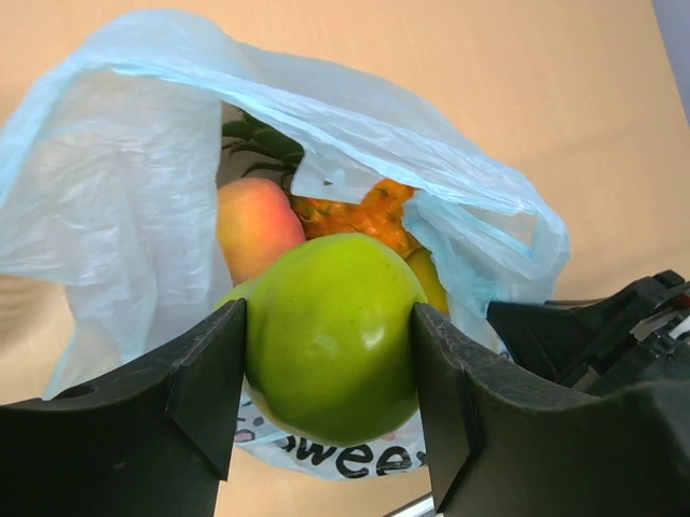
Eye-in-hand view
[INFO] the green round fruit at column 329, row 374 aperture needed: 50 mm
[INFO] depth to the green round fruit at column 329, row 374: 119 mm
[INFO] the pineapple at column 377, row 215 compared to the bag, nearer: the bag
